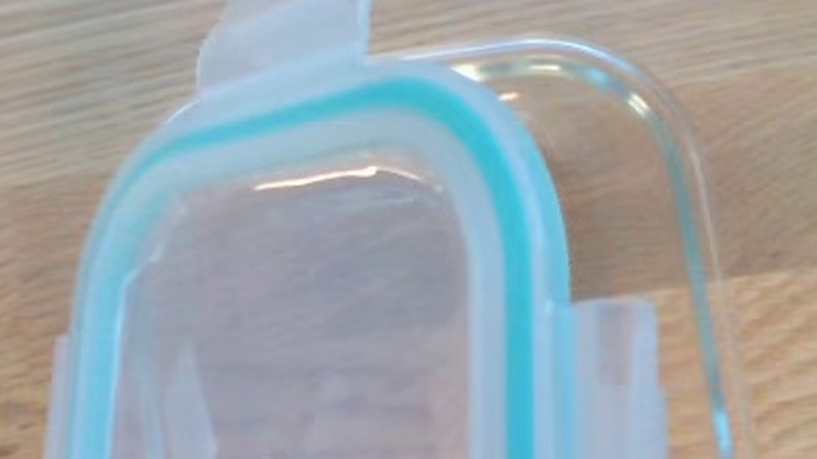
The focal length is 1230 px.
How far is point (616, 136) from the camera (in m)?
0.321
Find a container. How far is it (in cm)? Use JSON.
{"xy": [377, 422], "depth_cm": 30.2}
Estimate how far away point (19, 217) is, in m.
0.315
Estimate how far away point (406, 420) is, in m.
0.301
